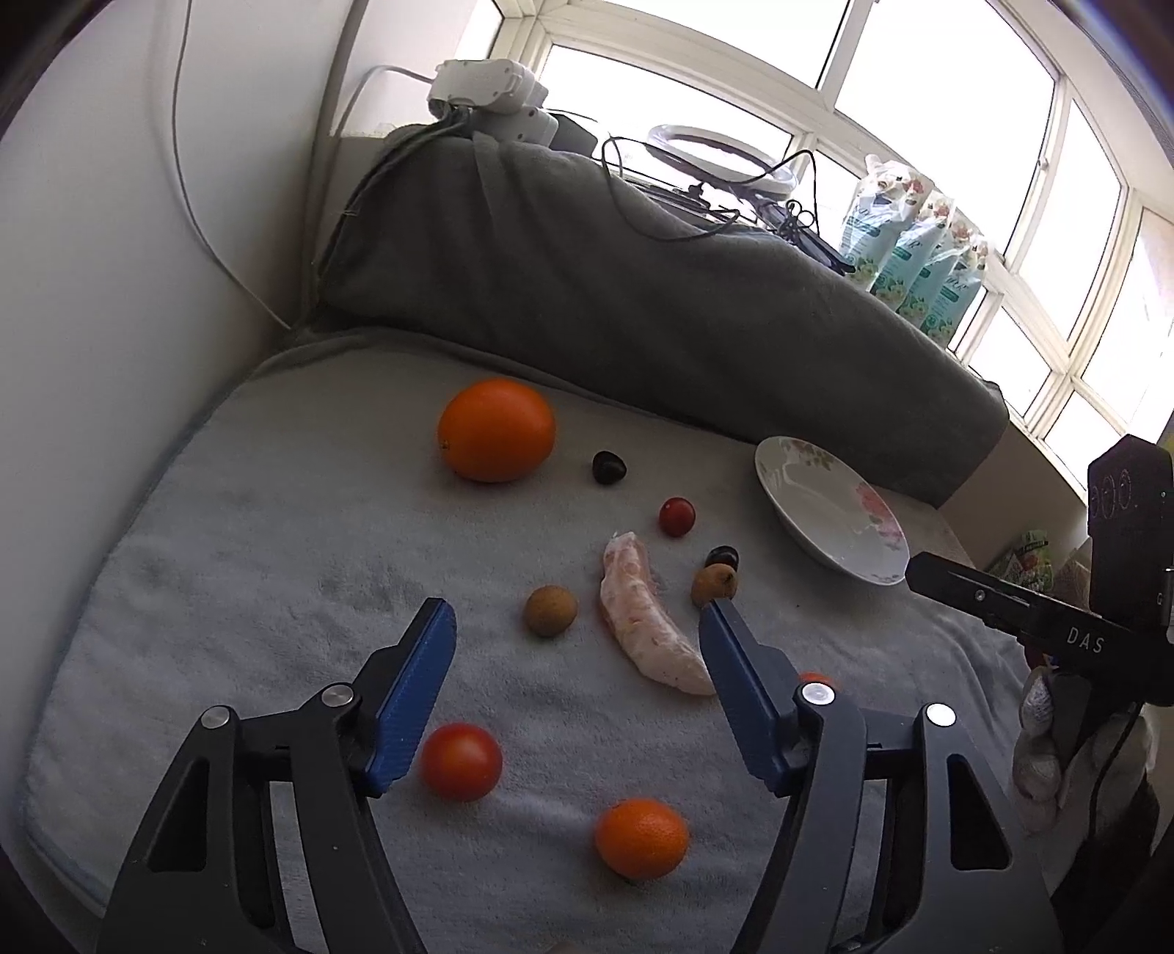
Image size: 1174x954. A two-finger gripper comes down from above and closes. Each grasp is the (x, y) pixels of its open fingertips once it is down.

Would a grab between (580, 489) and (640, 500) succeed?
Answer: No

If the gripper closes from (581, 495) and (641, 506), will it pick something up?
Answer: No

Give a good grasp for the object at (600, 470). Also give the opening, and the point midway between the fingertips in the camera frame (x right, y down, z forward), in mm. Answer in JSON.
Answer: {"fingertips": [[580, 445], [629, 500]], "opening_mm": 61, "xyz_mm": [18, -11, 322]}

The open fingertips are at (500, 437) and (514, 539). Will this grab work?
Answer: No

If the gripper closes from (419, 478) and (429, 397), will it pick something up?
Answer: No

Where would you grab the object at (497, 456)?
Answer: [[426, 430], [563, 441]]

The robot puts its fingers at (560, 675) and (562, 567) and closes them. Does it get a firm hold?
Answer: Yes

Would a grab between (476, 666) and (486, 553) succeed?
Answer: No

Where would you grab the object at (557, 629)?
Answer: [[550, 582], [550, 652]]

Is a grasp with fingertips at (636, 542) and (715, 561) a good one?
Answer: No

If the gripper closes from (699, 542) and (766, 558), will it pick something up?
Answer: No

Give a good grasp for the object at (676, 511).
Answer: [[629, 518], [710, 521]]

